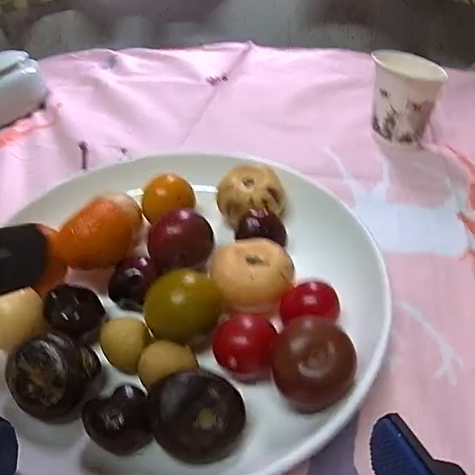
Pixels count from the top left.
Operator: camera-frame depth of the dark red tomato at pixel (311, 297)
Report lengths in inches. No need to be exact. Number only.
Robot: 8
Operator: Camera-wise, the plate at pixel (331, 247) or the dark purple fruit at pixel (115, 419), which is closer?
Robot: dark purple fruit
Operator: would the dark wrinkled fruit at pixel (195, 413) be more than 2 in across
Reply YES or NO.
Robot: NO
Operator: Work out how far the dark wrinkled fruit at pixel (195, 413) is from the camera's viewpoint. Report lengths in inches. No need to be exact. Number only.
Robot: 7
